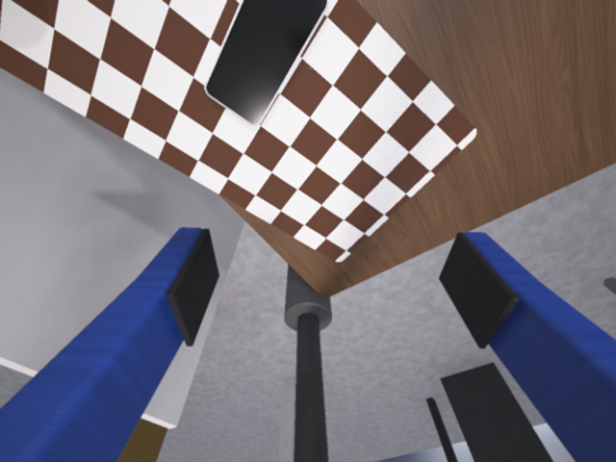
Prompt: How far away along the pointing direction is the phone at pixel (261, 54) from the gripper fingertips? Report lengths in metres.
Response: around 0.252 metres

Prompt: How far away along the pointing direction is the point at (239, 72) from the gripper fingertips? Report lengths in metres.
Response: around 0.252 metres

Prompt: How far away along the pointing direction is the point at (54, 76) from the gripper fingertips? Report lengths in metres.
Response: around 0.259 metres

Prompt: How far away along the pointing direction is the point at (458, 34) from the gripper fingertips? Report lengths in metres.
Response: around 0.262 metres

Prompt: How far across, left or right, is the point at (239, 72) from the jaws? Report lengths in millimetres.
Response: 78 millimetres to the left

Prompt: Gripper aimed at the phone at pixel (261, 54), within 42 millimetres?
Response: nope

